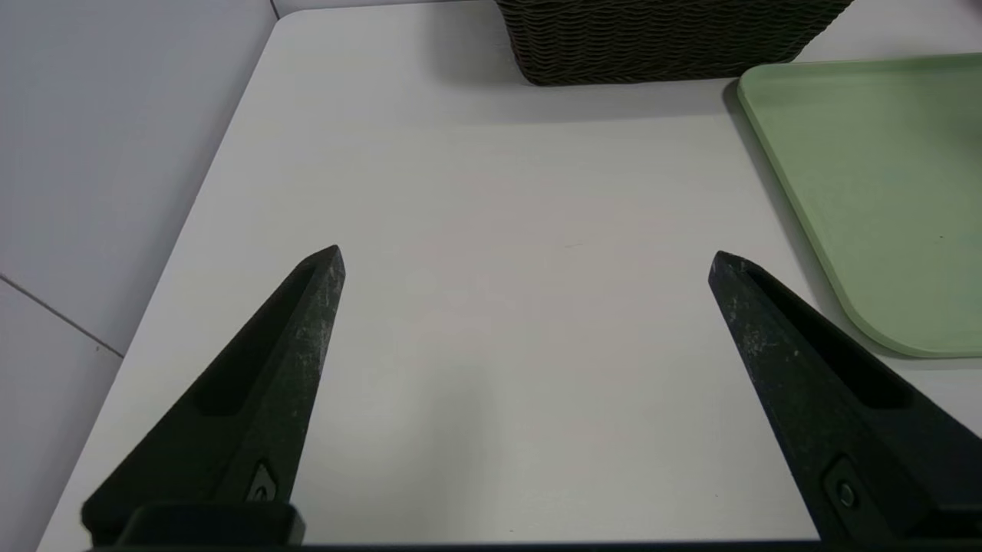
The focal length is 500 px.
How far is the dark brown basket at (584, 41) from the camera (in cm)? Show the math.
Actual size ≈ 23.7 cm
Edges: (511, 42), (808, 42)
Apparent size = 808 - 511 = 297 px
Distance = focal length × actual size / apparent size = 500 × 23.7 / 297 = 39.9 cm
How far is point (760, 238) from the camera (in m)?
0.32
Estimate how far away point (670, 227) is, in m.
0.33
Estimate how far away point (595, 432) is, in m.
0.26
